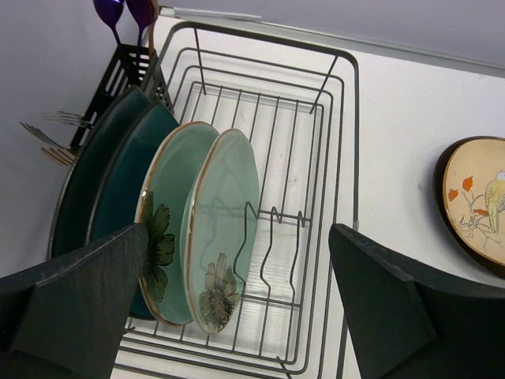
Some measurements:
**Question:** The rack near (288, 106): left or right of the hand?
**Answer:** right

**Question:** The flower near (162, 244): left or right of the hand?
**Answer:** left

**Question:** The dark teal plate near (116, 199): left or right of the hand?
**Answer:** left

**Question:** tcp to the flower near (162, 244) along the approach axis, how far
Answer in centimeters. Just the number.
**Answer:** 4.7

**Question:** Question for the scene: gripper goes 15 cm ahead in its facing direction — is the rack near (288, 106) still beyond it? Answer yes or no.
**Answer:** yes

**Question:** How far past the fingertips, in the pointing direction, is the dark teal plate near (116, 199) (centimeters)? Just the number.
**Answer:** 5.8

